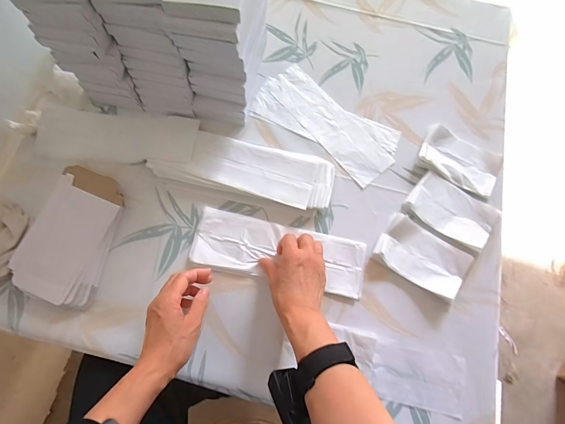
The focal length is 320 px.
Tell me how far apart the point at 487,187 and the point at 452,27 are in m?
0.324

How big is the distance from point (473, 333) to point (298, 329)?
0.273 meters

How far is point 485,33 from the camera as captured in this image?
0.598 metres

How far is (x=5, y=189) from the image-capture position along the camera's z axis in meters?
0.486

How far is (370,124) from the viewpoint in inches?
21.50

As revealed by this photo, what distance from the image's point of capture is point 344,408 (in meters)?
0.273

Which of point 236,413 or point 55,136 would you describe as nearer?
point 55,136

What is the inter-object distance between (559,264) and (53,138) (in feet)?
4.079

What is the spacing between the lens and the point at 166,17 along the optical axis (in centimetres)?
35.6

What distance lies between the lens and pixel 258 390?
1.412ft

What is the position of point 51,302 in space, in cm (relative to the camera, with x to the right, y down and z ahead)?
(-30.9, 12.1, 43.3)

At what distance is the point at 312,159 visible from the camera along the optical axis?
50.8 centimetres

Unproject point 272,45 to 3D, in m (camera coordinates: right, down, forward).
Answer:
(-0.018, -0.297, 0.577)

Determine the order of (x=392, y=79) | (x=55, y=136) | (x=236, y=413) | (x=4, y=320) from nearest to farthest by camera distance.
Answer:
(x=4, y=320)
(x=55, y=136)
(x=392, y=79)
(x=236, y=413)

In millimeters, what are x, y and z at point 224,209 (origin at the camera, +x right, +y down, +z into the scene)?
(-90, -3, 502)

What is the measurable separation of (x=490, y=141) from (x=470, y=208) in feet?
0.420

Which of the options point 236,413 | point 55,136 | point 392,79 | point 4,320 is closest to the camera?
point 4,320

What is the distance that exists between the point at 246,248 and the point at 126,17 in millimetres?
337

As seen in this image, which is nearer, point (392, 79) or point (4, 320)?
point (4, 320)

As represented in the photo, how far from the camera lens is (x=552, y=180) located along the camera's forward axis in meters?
1.439

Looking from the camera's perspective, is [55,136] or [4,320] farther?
[55,136]

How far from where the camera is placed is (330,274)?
47.4 cm

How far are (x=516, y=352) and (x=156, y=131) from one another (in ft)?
3.337
